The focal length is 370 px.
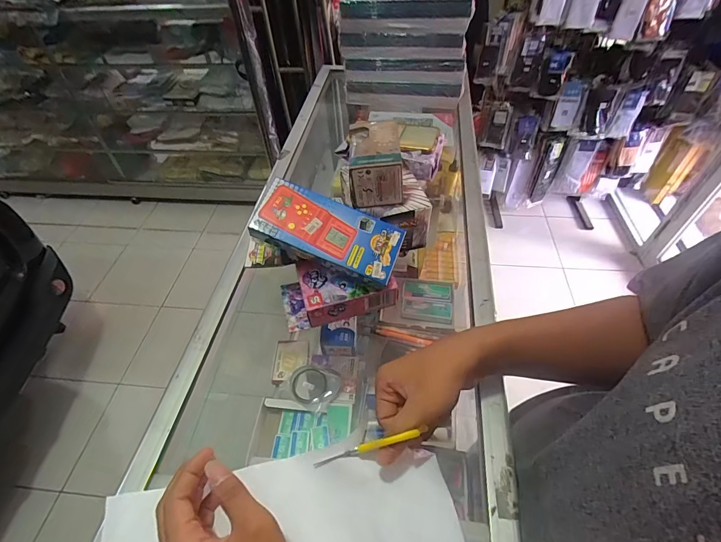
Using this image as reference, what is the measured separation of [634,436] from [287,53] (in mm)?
1455

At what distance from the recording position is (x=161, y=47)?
1.80 meters

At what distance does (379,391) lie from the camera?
1.184ft

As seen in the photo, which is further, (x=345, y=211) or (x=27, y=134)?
(x=27, y=134)

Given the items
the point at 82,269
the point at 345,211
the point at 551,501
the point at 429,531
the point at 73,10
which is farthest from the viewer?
the point at 82,269

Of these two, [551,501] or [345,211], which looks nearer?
[551,501]

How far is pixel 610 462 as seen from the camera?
0.790ft

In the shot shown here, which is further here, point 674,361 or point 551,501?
point 551,501

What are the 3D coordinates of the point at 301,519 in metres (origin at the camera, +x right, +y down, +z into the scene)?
(-0.053, 0.225, 0.331)

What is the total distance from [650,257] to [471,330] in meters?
1.84

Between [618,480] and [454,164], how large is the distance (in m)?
0.76

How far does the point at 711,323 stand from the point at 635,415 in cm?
7.3

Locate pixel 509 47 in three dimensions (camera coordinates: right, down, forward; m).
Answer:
(0.594, -0.890, 1.463)

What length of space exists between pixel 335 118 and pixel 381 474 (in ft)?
3.21

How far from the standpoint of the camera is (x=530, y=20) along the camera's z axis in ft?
4.69

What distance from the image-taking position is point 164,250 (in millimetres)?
2006

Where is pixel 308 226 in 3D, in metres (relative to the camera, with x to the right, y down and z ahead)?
(-0.062, -0.053, 0.435)

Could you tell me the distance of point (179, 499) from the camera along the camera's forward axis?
29.0 cm

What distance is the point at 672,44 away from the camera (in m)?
1.38

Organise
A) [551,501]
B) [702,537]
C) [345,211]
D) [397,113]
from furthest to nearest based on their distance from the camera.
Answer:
1. [397,113]
2. [345,211]
3. [551,501]
4. [702,537]

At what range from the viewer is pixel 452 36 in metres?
0.70

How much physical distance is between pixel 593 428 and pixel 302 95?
1.49m

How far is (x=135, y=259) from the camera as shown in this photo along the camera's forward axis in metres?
1.94
